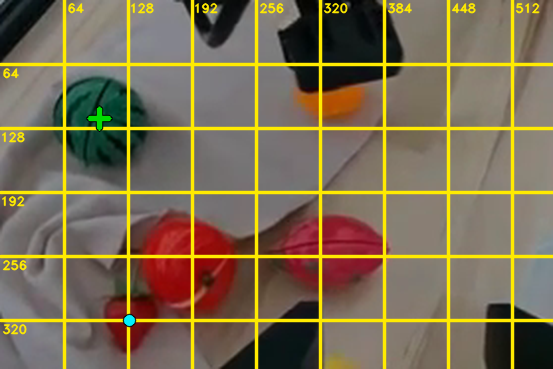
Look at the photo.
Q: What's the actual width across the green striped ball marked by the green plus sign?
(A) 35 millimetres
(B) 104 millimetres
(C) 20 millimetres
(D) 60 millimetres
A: D
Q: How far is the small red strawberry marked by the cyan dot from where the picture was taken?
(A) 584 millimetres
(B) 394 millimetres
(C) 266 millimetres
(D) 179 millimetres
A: B
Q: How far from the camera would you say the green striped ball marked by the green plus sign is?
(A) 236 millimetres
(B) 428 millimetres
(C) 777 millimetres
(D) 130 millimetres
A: B
